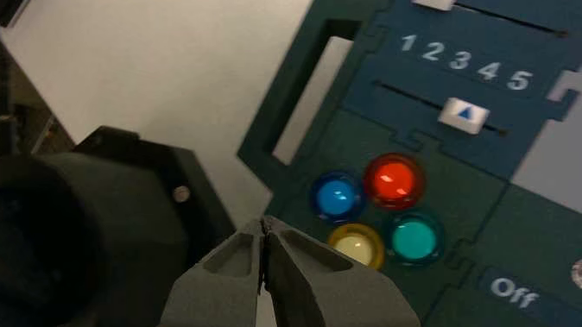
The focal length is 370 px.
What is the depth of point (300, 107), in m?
0.297
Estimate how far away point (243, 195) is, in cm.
33.7
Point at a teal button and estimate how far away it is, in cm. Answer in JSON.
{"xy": [414, 236], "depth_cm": 19.8}
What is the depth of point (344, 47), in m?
0.275
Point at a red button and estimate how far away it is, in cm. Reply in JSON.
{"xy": [395, 178], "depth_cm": 20.4}
